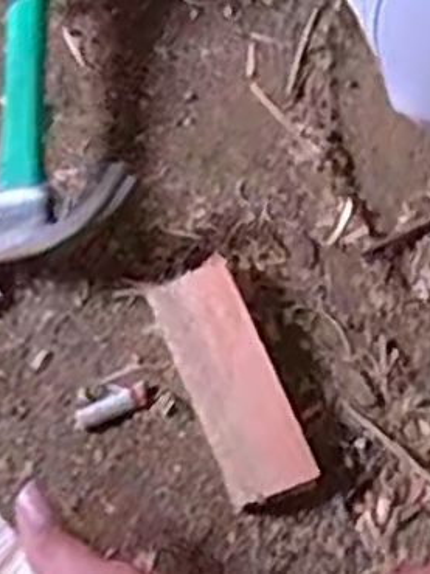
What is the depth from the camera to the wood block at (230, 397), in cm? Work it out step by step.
Edge pixels: (183, 273), (281, 493)
Physical size across the line of sight ≈ 10.5 cm
Apparent size = √((281 − 183)² + (493 − 273)²) = 241 px
Focal length ≈ 1000 px
Distance = focal length × physical size ÷ apparent size = 1000 × 10.5 ÷ 241 = 43.6 cm
